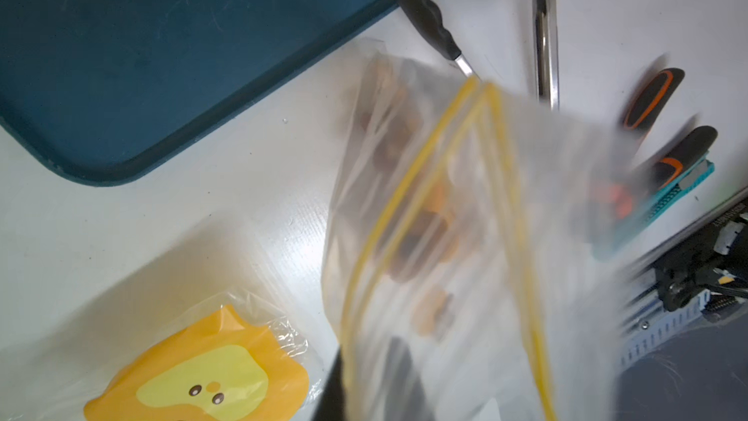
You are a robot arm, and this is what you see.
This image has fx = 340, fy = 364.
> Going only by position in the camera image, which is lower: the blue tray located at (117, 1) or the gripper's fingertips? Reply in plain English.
In the camera image, the gripper's fingertips appear lower than the blue tray located at (117, 1).
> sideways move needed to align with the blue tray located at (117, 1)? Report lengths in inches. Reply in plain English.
The arm's lateral step to align the jaws with the blue tray located at (117, 1) is 5.3 in to the left.
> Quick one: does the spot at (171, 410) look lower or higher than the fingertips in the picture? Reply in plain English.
In the picture, the spot at (171, 410) appears lower than the fingertips.
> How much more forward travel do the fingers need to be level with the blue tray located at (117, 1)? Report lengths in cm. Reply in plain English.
The approach depth from the fingertips to the blue tray located at (117, 1) is about 13.0 cm.
